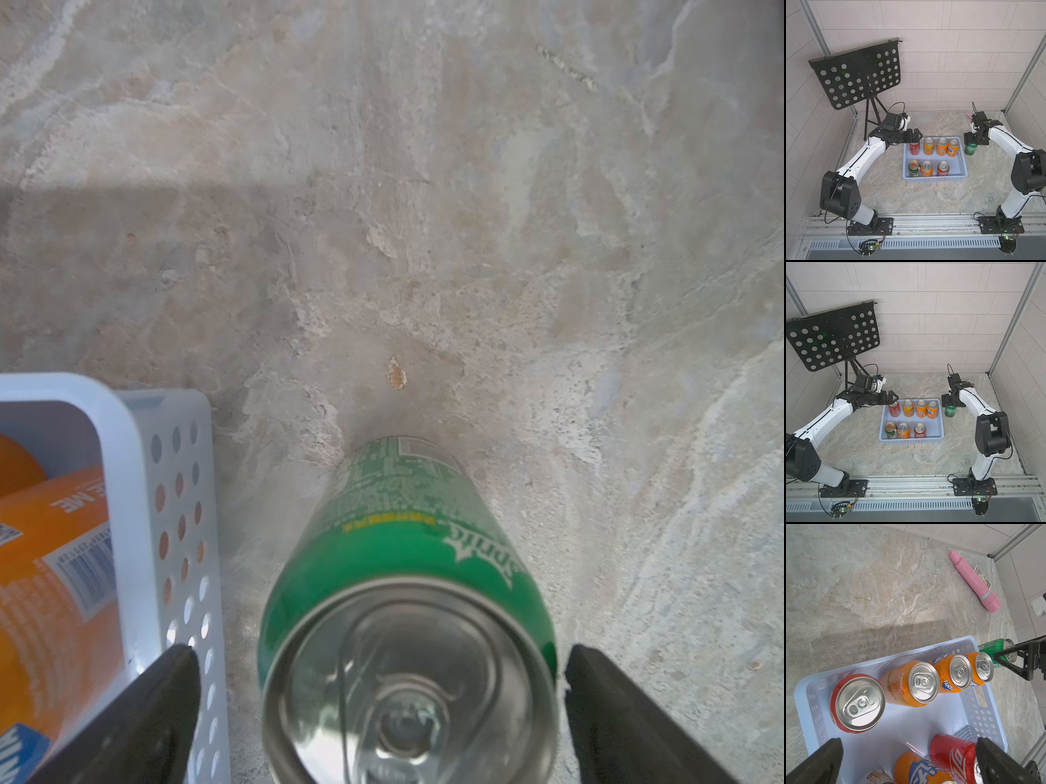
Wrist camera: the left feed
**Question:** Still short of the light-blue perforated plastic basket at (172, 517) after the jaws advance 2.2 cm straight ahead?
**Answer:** Yep

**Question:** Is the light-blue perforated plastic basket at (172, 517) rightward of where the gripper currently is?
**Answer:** Nope

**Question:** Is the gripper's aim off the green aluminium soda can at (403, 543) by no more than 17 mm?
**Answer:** Nope

